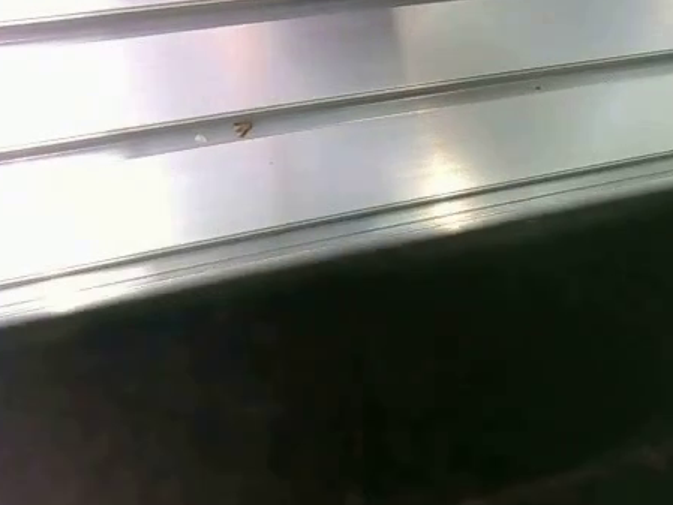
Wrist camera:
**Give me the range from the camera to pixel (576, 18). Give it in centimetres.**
~22.9 centimetres

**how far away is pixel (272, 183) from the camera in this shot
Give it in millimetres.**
~198 millimetres

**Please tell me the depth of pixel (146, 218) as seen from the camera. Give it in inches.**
~7.5 inches

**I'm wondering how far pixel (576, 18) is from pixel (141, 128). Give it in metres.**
~0.166 metres

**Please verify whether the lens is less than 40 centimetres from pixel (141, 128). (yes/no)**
yes

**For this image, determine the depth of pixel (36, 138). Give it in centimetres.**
~19.3 centimetres

